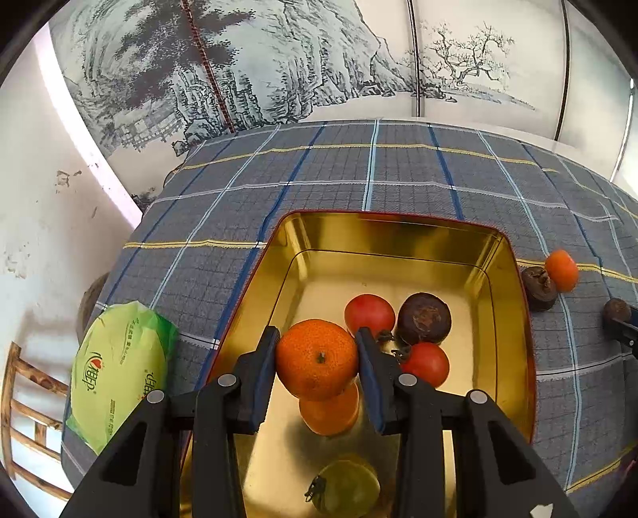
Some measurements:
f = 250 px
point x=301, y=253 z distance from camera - 0.216 meters
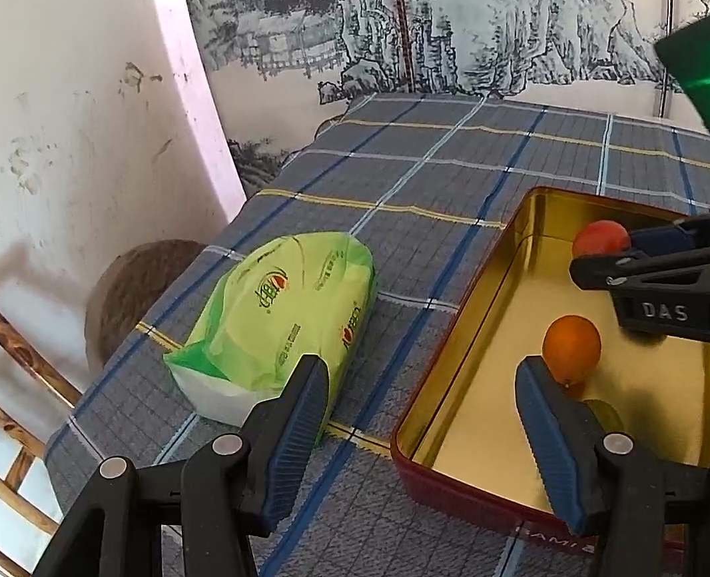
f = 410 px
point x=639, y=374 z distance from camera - 0.205 meters
